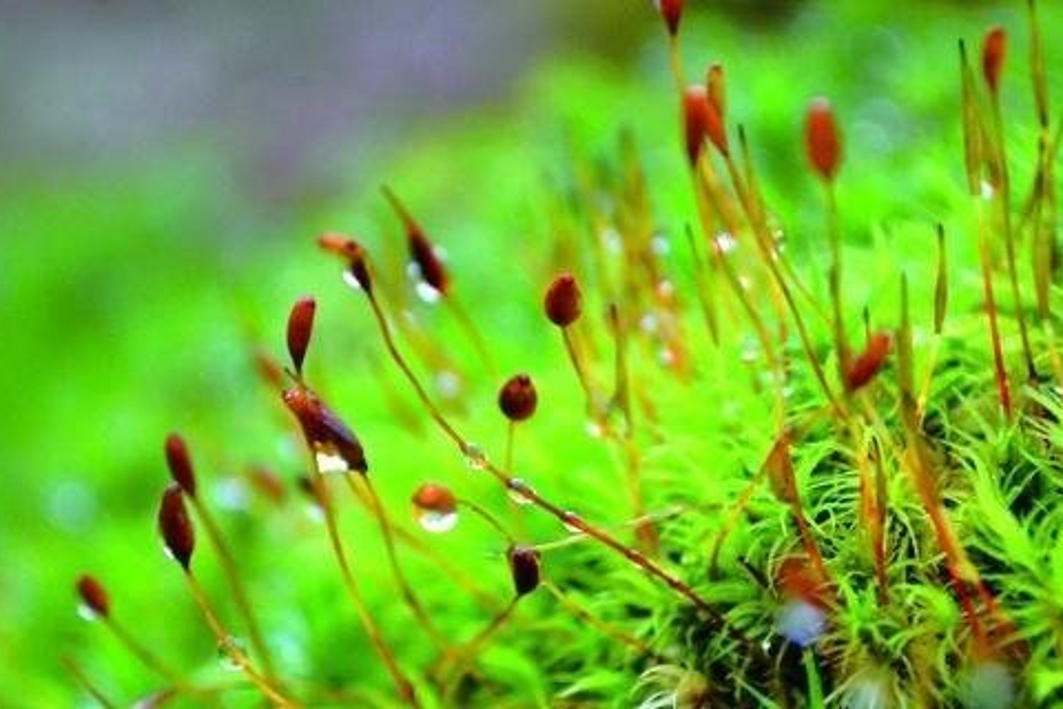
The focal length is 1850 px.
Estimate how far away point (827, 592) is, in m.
0.062
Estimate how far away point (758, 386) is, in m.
0.070
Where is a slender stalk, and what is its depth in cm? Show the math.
Pixel: (545, 504)
Edges: (364, 291), (754, 645)
Size in the image = sqrt((754 - 364)**2 + (645 - 291)**2) = 527 px
Actual size ~ 1.8 cm
Depth = focal length * actual size / size in the image = 1850 * 1.8 / 527 = 6.3 cm
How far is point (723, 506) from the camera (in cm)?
6.6
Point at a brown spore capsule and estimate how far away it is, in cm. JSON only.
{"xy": [176, 526], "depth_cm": 6.4}
